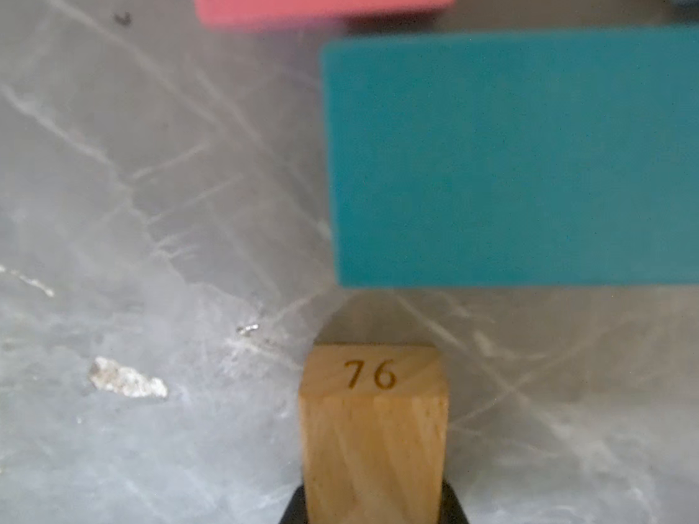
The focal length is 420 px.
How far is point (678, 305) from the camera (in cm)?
7.1
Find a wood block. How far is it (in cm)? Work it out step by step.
Location: (362, 508)
Opposite edges: (305, 491), (440, 491)
Apparent span = 440 - 305 = 135 px
Actual span: about 2.3 cm
Depth = focal length * actual span / apparent span = 420 * 2.3 / 135 = 7.2 cm
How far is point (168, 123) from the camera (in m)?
0.06
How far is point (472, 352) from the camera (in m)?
0.07
